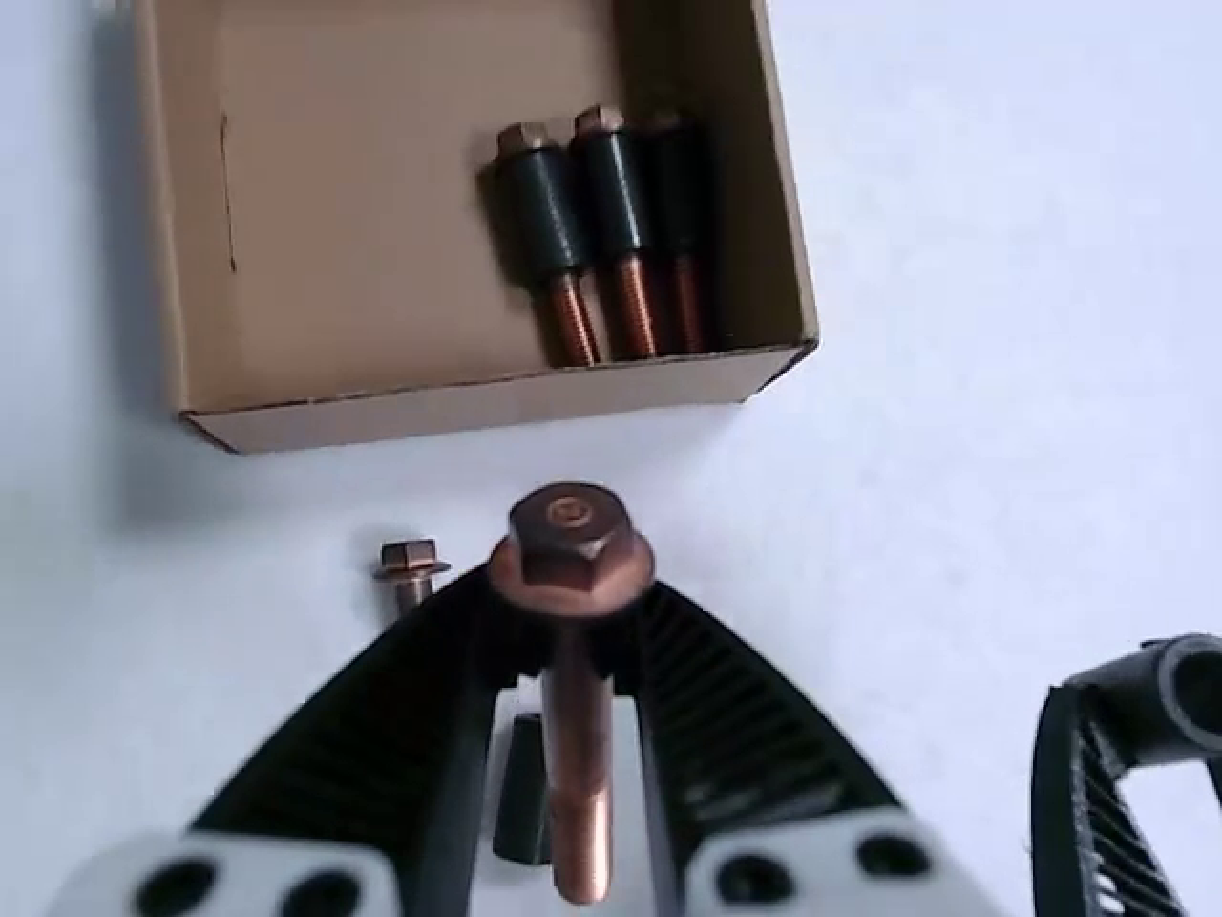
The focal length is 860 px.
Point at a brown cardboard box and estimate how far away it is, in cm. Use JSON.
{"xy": [346, 306], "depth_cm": 26.2}
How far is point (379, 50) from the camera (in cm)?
28.0
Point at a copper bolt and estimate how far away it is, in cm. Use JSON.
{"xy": [409, 564], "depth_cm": 24.1}
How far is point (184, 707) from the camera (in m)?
0.235
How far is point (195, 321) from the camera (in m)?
0.211
